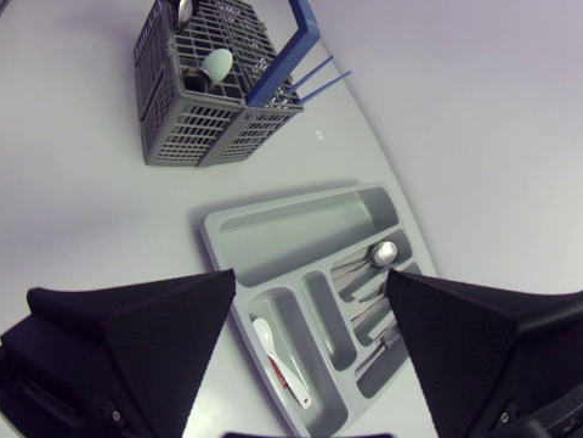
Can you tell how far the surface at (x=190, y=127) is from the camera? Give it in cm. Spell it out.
Twenty-three centimetres
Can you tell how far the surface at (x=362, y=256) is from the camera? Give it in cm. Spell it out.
Forty-five centimetres
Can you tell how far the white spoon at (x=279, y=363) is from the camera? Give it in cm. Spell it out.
Twenty-eight centimetres
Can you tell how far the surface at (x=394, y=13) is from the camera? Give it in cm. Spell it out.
Fifty-nine centimetres
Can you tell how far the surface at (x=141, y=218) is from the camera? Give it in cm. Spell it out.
Twenty-five centimetres
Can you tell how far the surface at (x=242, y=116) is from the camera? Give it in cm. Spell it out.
Twenty-four centimetres
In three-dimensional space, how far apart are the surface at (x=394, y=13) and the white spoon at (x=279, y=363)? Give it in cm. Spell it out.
Eighty-six centimetres
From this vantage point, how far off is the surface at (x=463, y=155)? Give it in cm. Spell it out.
Fifty-seven centimetres
